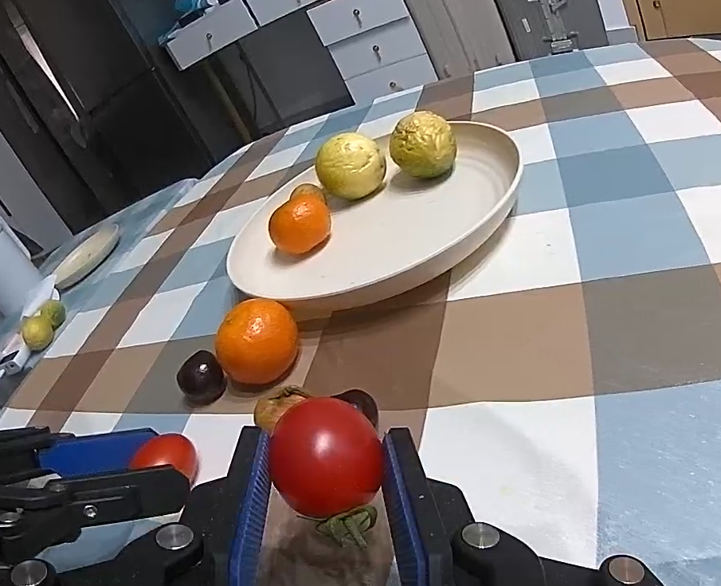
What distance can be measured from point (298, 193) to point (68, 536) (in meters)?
0.267

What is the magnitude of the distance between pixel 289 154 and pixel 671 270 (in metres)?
0.444

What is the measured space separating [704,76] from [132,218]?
1.094 m

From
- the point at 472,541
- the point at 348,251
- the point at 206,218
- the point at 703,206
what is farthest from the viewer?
the point at 206,218

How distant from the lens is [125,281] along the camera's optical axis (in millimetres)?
461

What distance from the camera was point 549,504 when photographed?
13.7cm

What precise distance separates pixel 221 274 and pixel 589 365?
278 mm

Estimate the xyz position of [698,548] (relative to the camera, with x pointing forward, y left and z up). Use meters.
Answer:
(0.102, -0.101, -0.071)

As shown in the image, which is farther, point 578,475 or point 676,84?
point 676,84

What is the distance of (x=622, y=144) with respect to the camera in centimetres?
28.3

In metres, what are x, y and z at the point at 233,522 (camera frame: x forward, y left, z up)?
(0.080, 0.023, -0.042)

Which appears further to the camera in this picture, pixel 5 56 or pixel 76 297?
pixel 5 56

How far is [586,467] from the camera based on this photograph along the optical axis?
141 mm

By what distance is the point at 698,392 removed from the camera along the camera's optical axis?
0.141 m

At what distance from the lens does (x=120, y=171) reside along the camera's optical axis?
2.323 m

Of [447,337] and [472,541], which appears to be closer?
[472,541]

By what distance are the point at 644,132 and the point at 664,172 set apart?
5.9 cm

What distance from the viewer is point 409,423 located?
18.7 centimetres

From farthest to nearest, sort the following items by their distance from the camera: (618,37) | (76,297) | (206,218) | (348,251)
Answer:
(618,37) > (76,297) > (206,218) > (348,251)

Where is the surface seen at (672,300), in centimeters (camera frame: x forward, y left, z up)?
(17.6, -13.2, -0.1)

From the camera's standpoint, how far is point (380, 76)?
1732mm

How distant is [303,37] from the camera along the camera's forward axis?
209.7 cm

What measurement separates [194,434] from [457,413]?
13.5 centimetres
